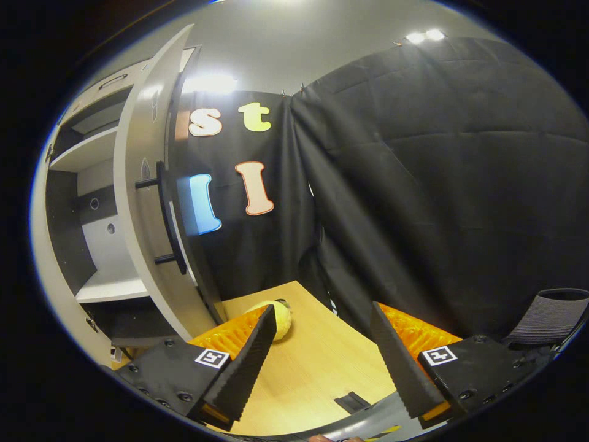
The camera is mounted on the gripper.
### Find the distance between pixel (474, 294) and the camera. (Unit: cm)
39.6 centimeters

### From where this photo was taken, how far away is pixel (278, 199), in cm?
101.7 centimeters

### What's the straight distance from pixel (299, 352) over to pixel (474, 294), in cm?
62.9 centimeters

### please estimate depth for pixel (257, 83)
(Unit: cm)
102.5 centimeters

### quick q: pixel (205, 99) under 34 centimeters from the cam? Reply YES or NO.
NO

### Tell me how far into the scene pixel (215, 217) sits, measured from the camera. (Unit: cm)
82.8 centimeters

